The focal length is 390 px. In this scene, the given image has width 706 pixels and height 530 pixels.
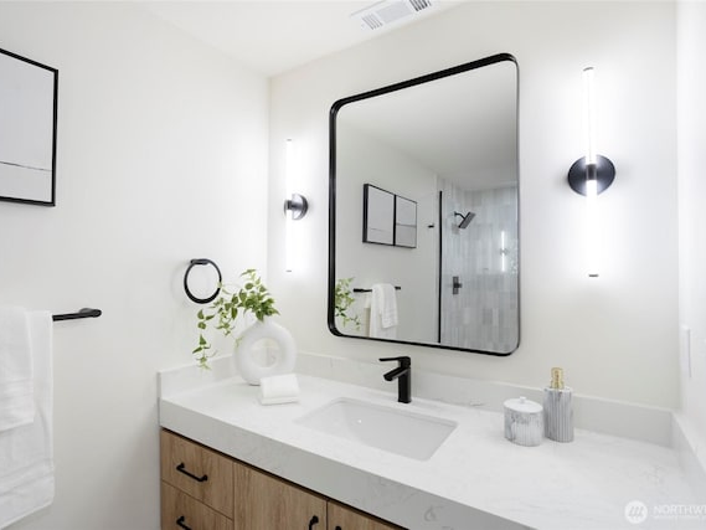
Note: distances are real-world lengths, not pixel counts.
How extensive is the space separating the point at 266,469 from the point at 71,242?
945 mm

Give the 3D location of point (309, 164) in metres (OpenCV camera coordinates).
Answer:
(-0.21, -0.48, 1.86)

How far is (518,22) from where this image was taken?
1.36m

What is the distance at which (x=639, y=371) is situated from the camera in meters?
1.18

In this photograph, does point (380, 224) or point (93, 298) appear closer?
point (93, 298)

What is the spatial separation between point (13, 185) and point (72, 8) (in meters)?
0.62

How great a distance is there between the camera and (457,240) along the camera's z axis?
1434 millimetres

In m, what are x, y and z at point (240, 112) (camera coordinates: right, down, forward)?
(-0.53, -0.72, 1.84)

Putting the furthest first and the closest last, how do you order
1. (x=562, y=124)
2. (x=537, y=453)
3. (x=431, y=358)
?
(x=431, y=358) → (x=562, y=124) → (x=537, y=453)

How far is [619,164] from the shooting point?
1.20 m

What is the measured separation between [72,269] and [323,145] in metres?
1.12

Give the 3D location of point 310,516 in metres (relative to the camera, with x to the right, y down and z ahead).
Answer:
(-0.12, 0.69, 1.07)

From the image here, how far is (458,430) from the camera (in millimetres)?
1234

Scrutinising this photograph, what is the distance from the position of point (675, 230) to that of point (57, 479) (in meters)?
1.99

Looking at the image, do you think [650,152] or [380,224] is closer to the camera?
[650,152]

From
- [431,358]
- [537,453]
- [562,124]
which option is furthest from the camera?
[431,358]

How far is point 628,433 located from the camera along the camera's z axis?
3.85 ft

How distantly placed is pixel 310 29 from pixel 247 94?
1.50 feet

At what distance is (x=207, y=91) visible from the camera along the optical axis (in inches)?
66.4

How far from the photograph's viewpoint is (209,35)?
1.63 metres

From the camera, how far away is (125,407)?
138 cm

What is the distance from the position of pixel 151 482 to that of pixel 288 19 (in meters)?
1.86
